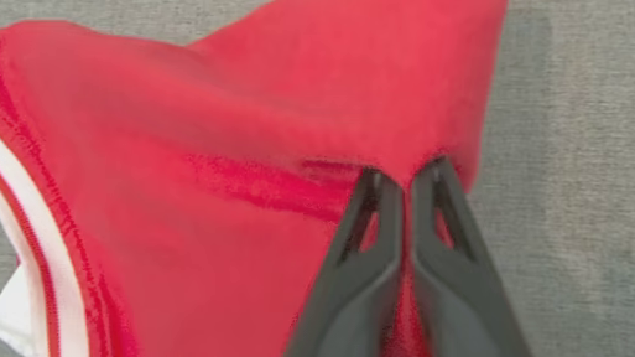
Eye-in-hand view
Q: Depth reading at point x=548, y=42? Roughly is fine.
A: 0.19m.
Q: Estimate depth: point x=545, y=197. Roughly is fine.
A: 0.19m.
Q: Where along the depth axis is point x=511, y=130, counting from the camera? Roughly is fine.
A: 0.19m.
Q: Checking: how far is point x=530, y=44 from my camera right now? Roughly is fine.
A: 0.19m.
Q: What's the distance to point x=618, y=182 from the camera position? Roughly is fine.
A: 0.18m.
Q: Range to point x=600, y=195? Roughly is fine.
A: 0.18m.
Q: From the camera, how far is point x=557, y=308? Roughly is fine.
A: 0.18m.
